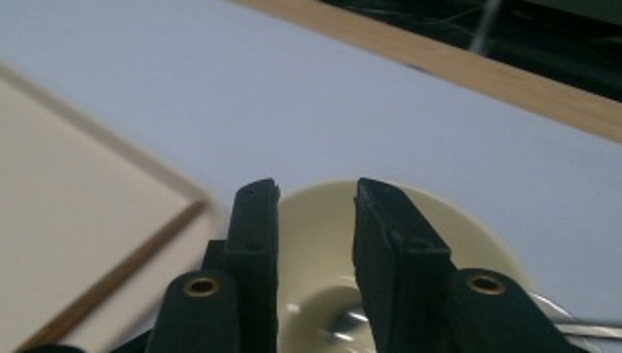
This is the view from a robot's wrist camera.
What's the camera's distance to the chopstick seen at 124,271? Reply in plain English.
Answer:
It's roughly 23.1 cm from the lens.
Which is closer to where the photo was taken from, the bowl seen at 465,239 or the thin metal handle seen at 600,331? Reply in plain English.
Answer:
the bowl
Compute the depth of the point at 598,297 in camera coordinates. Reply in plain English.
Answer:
25.3 cm from the camera.
